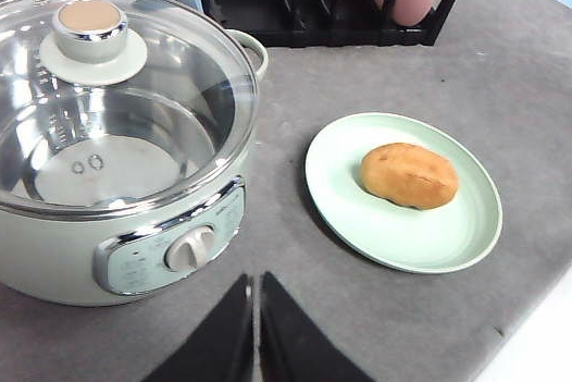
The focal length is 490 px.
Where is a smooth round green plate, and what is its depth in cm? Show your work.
Position in the image: (446, 238)
Edges: (308, 150), (498, 236)
Apparent span = √((498 - 308)² + (236 - 150)²) = 209 px
Physical span ≈ 20.4 cm
Distance = focal length · physical span / apparent span = 490 · 20.4 / 209 = 47.8 cm
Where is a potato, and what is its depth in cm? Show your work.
Position in the image: (407, 174)
Edges: (361, 163), (457, 187)
Apparent span = √((457 - 361)² + (187 - 163)²) = 99 px
Physical span ≈ 9.5 cm
Distance = focal length · physical span / apparent span = 490 · 9.5 / 99 = 47.0 cm
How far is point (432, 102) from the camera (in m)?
0.640
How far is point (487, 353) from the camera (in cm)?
42.6
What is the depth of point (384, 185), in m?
0.496
